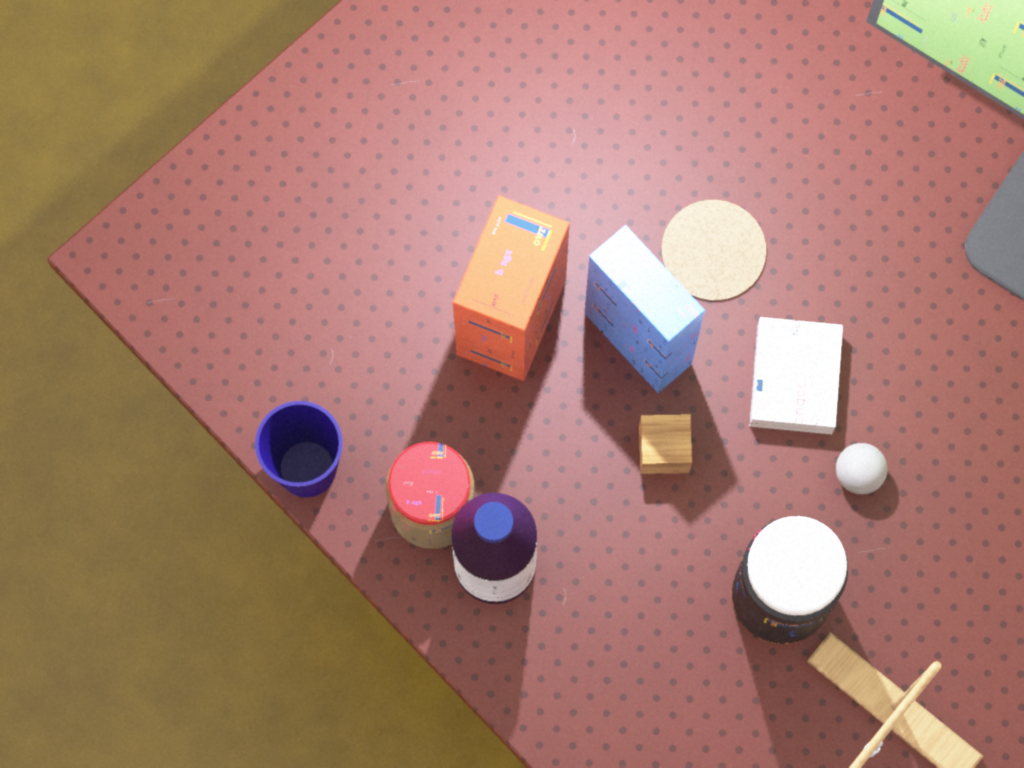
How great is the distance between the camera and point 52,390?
10.455ft

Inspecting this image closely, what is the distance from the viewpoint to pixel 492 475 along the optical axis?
238.0 centimetres

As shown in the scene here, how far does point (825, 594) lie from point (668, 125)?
475mm

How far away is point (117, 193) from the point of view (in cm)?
324.4

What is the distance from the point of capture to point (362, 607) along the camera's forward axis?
3.126m

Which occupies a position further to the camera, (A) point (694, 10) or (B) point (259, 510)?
(B) point (259, 510)

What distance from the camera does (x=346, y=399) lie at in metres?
2.397

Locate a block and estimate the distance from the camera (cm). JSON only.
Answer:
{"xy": [665, 444], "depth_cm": 234.5}

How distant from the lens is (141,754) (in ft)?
10.126

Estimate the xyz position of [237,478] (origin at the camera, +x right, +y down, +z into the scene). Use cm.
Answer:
(-30.8, 10.6, 316.2)

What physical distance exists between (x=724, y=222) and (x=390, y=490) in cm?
39.4

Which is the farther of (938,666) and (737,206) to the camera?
(737,206)

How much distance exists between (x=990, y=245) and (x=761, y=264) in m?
0.197

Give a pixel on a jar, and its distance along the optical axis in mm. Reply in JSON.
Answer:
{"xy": [428, 493], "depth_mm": 2269}

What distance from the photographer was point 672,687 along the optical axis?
2336 mm

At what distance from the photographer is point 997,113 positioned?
2.459 metres

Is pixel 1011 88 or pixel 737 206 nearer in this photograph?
pixel 1011 88

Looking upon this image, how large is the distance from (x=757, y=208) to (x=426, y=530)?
420 millimetres

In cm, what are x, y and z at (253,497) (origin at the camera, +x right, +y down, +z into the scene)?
(-29.0, 12.7, 315.6)
